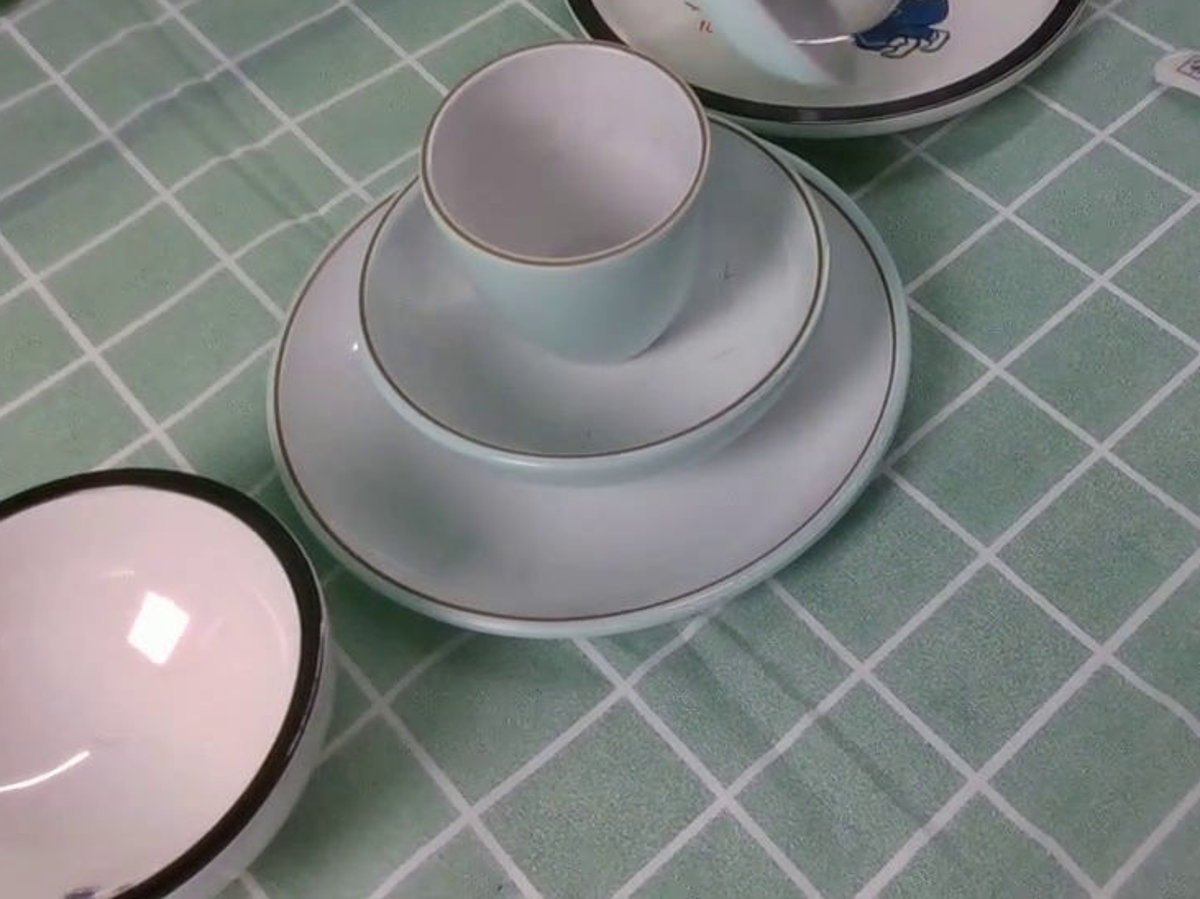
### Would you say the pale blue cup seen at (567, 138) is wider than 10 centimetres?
no

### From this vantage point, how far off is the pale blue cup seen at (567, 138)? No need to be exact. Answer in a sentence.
The pale blue cup seen at (567, 138) lies at roughly 0.40 metres from the camera.

